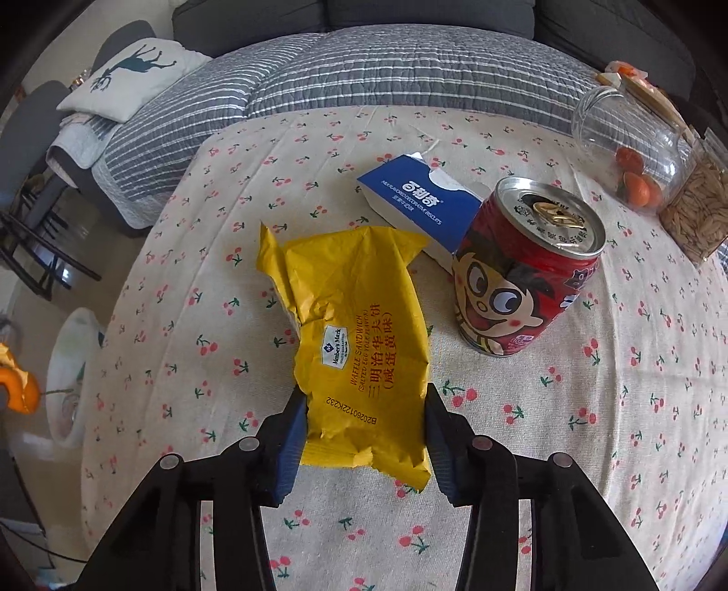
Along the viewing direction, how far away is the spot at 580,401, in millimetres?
122 millimetres.
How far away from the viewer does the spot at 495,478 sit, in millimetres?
60 millimetres.
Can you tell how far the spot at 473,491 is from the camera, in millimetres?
64 millimetres.
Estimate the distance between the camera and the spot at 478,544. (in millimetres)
41 millimetres.
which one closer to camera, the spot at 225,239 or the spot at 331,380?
The spot at 331,380.
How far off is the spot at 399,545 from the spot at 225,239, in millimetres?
239 millimetres.
